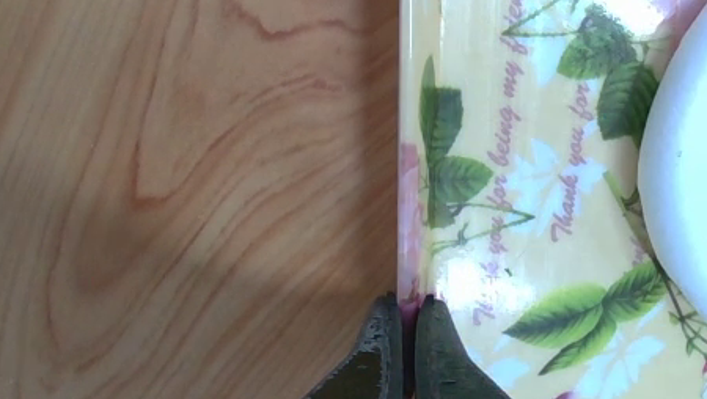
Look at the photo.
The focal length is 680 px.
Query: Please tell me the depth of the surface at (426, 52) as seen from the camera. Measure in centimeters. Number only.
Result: 13.2
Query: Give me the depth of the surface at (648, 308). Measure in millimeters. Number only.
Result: 161
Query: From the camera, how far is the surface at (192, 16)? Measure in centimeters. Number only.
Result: 13.0
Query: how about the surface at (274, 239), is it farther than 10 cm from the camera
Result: yes
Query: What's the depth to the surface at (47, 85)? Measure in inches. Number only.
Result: 5.1
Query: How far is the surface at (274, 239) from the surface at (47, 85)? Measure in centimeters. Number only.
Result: 5.0
